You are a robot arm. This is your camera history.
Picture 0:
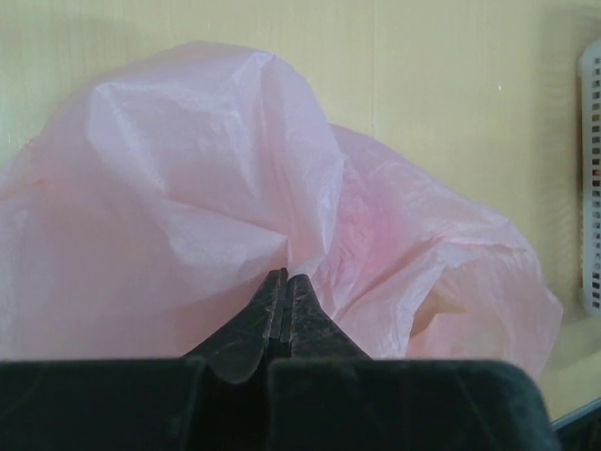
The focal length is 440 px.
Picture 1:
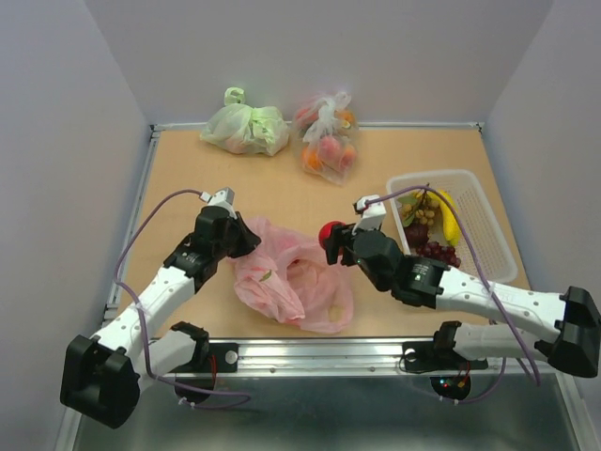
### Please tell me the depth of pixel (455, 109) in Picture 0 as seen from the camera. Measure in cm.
34.0

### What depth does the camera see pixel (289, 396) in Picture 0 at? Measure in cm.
3.2

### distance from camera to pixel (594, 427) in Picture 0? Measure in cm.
47.8

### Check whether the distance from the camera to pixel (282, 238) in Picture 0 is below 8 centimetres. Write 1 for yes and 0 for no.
0

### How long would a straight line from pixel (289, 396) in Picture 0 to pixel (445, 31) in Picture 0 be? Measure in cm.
35.3

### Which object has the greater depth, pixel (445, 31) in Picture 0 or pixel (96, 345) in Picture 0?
pixel (445, 31) in Picture 0

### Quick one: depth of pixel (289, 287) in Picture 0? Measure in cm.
12.8

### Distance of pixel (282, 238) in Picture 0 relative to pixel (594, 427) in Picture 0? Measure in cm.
51.5

